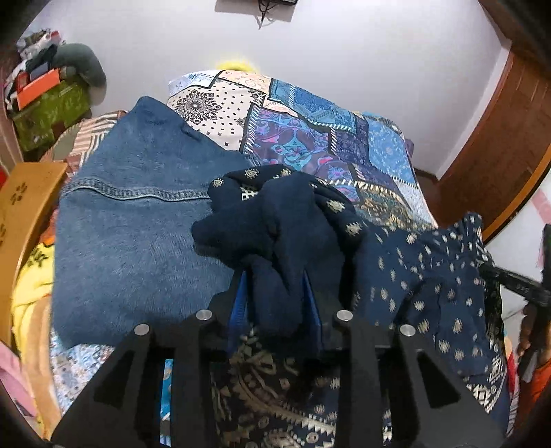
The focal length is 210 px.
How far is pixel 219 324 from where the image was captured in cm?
7.4

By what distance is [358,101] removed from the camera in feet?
3.897

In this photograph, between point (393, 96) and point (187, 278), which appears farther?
point (393, 96)

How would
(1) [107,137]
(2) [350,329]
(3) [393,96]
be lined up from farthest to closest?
(3) [393,96] → (1) [107,137] → (2) [350,329]

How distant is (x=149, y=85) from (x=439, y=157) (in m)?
2.537

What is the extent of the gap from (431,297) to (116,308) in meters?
0.239

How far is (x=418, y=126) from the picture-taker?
1.335m

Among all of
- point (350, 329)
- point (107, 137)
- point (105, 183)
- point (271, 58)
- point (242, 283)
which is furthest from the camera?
point (271, 58)

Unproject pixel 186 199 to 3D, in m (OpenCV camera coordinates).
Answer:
(-0.082, -0.021, 0.181)

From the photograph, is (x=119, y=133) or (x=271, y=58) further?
(x=271, y=58)

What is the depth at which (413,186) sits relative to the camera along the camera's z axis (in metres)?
0.524

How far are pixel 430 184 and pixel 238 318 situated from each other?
93.84 inches

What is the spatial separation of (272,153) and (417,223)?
0.881 feet

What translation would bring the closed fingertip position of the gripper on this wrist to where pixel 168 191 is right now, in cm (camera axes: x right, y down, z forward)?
(-9.9, -6.4, 4.7)

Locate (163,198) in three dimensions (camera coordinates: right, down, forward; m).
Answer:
(-0.099, -0.021, 0.167)

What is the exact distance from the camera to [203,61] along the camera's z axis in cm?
88.8

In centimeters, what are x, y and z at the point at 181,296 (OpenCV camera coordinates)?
(-5.4, 4.3, 10.8)

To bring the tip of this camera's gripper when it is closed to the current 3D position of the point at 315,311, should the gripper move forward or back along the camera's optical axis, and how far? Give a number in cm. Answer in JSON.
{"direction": "back", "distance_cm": 4.9}

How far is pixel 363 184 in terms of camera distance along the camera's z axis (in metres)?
0.315

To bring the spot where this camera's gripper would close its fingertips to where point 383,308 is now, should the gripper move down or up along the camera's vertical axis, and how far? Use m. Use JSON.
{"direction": "down", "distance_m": 0.030}

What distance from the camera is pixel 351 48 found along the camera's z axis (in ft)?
2.882

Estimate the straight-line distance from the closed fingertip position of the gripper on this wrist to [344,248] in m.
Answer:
0.053

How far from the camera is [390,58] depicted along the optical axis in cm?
90.0

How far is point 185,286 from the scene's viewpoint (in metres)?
0.112

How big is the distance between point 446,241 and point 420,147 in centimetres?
182.2

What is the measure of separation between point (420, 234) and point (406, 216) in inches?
2.56
